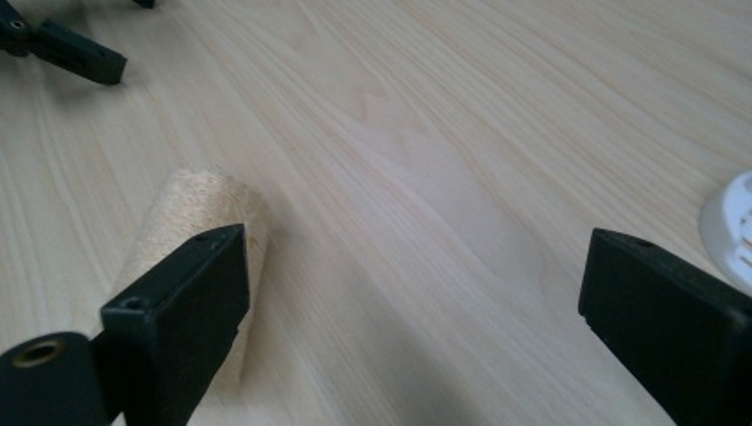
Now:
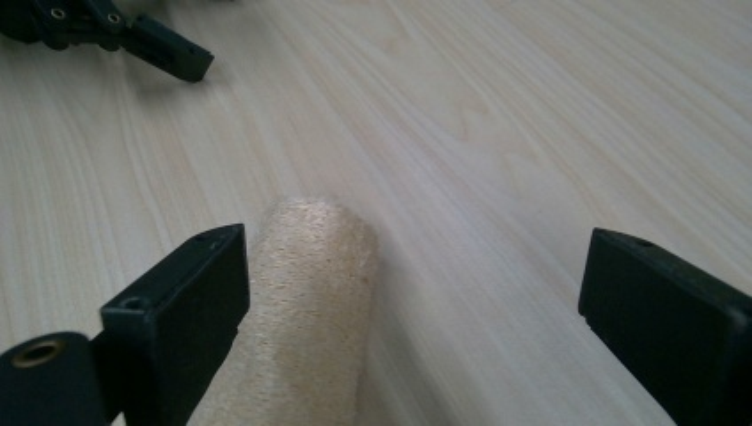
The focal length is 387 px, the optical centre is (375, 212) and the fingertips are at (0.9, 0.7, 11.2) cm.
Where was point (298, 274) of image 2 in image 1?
[179, 231]
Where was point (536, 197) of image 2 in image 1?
[425, 165]
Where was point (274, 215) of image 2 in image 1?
[164, 186]
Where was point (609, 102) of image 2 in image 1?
[494, 79]
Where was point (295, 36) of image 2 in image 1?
[210, 38]
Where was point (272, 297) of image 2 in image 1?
[155, 254]
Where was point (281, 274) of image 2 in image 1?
[163, 233]
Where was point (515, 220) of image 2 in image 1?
[406, 187]
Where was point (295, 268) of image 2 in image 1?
[176, 227]
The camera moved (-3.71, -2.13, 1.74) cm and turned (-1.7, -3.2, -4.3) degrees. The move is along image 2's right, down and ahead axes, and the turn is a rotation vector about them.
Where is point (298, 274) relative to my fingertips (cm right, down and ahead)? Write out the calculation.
Same point in image 1: (179, 231)
Lens distortion: small
Without the rotation = (179, 231) rotated by (1.7, 3.2, 4.3) degrees = (205, 206)
Parallax in x = 205 - 298 = -93 px
Pixels from centre = 205 - 375 = -170 px
Depth = (focal length · move right - pixels from centre · move ahead) / parallax = (387 · (-3.71) - (-170) · 1.74) / (-93) = (-1435.77 - (-295.8)) / (-93) = -1139.97 / (-93) = 12.3 cm
Right of the camera = (x - centre x) · depth / focal length = (298 - 375) · 12.3 / 387 = -2.4 cm
Down from the camera = (y - centre y) · depth / focal length = (274 - 212) · 12.3 / 387 = 2.0 cm
Offset = (right, down, depth) - fingertips = (-2.4, 2.0, 12.3) - (0.9, 0.7, 11.2) = (-3.3, 1.3, 1.1) cm
Between the fingers? maybe
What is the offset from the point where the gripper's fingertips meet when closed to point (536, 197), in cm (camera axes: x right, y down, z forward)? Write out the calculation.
Same point in image 1: (425, 165)
Lens distortion: small
Without the rotation = (425, 165) rotated by (1.7, 3.2, 4.3) degrees = (451, 158)
Parallax in x = 451 - 536 = -85 px
Pixels from centre = 451 - 375 = 76 px
Depth = (focal length · move right - pixels from centre · move ahead) / parallax = (387 · (-3.71) - 76 · 1.74) / (-85) = (-1435.77 - 132.24) / (-85) = -1568.01 / (-85) = 18.4 cm
Right of the camera = (x - centre x) · depth / focal length = (536 - 375) · 18.4 / 387 = 7.7 cm
Down from the camera = (y - centre y) · depth / focal length = (197 - 212) · 18.4 / 387 = -0.7 cm
Offset = (right, down, depth) - fingertips = (7.7, -0.7, 18.4) - (0.9, 0.7, 11.2) = (6.8, -1.4, 7.2) cm
Between the fingers? no
